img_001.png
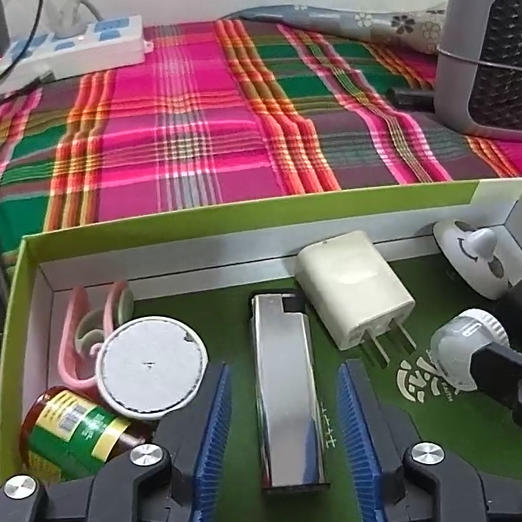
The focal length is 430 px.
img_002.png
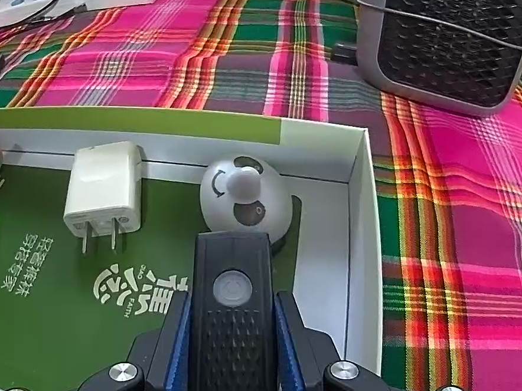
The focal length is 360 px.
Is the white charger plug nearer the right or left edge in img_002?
left

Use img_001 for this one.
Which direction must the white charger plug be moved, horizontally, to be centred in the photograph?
left

